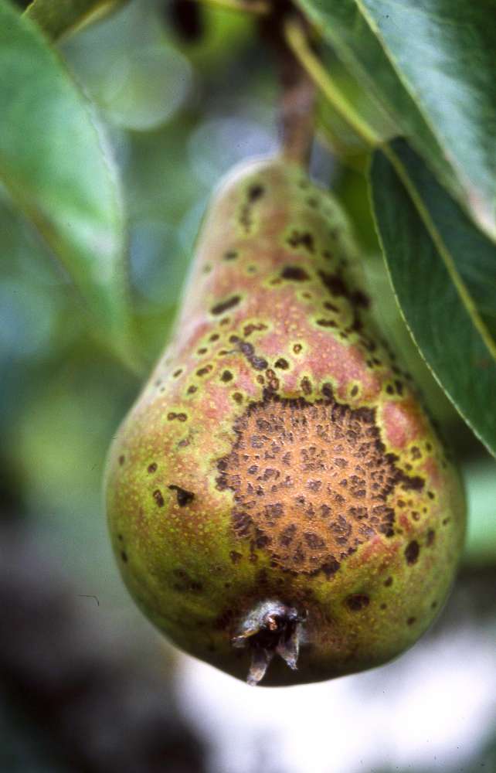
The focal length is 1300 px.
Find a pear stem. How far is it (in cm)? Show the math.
Pixel: (291, 90)
Edges: (277, 6), (305, 167)
Apparent size = √((305 − 277)² + (167 − 6)²) = 163 px
Physical size ≈ 3.3 cm
Distance = focal length × physical size / apparent size = 1300 × 3.3 / 163 = 26.3 cm
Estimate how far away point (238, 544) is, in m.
0.202
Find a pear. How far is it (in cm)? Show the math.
Pixel: (283, 456)
Edges: (260, 162), (299, 680)
Apparent size = √((299 − 260)² + (680 − 162)²) = 519 px
Physical size ≈ 8.4 cm
Distance = focal length × physical size / apparent size = 1300 × 8.4 / 519 = 21.0 cm
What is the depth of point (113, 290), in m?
0.215
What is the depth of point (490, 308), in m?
0.227
